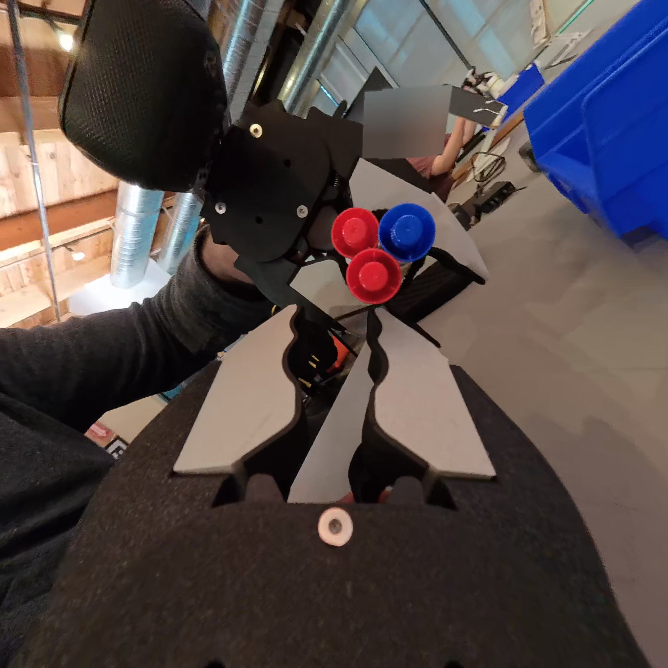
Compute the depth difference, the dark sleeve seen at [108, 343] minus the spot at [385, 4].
-126.7 in
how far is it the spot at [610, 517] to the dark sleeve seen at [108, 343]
17.4 in
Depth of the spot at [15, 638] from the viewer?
7.2 in
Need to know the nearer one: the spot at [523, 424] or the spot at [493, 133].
the spot at [523, 424]
